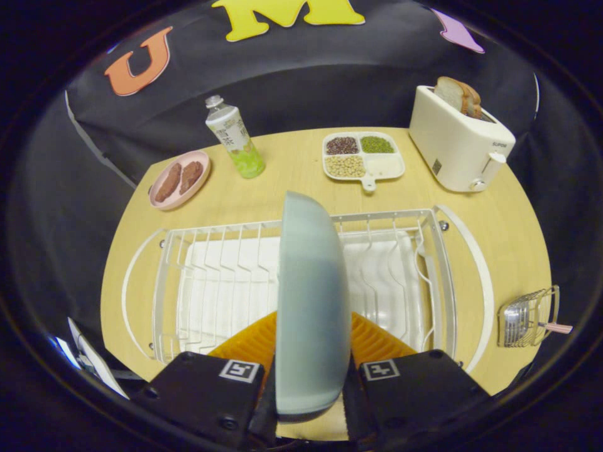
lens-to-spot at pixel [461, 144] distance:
21.2 cm
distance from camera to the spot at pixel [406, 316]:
22.5 cm
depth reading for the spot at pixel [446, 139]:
24.4 cm
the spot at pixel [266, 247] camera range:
32.9 cm
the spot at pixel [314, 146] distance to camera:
47.4 cm
